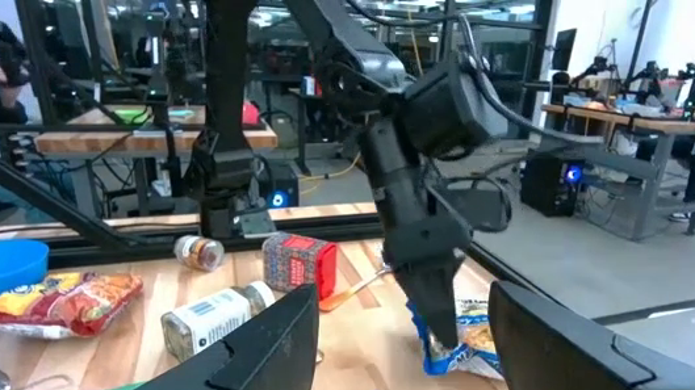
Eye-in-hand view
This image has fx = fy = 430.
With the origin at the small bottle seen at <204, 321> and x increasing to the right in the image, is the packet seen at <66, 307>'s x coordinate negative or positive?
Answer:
negative
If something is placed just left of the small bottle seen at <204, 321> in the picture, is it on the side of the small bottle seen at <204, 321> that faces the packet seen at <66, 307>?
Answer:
yes
